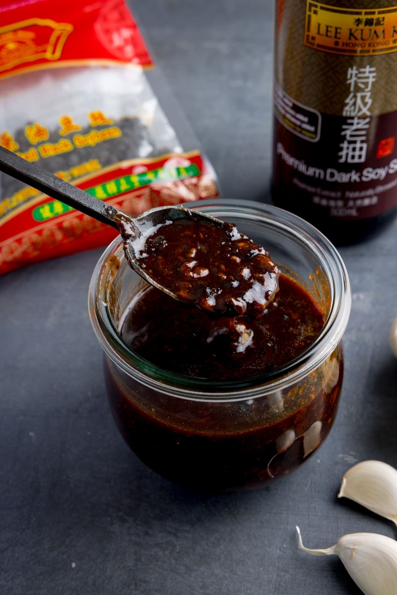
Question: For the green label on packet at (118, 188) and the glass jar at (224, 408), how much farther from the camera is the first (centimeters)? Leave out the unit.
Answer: 14.7

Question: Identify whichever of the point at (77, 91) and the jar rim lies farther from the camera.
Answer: point at (77, 91)

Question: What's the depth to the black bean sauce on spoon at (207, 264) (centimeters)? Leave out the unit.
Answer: 32.1

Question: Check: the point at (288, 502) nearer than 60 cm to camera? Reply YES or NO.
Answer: YES.

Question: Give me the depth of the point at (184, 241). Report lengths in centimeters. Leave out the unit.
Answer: 32.9

